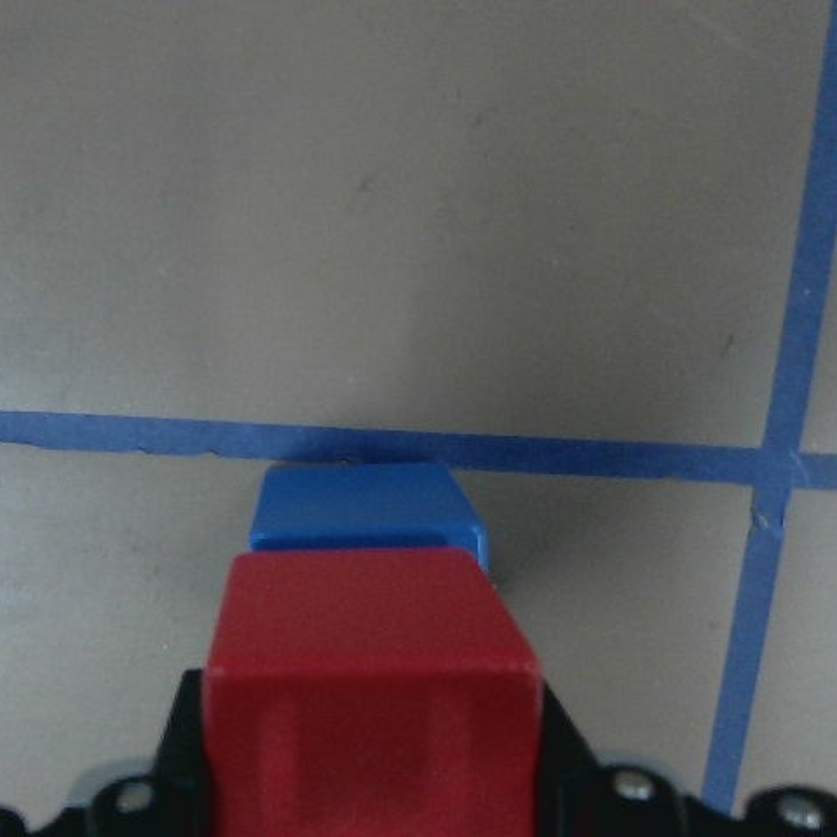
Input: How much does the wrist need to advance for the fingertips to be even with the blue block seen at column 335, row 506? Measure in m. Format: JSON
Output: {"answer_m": 0.025}
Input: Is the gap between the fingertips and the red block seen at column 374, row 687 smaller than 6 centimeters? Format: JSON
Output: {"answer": true}
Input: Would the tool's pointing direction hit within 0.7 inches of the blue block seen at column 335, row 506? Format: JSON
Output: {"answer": false}
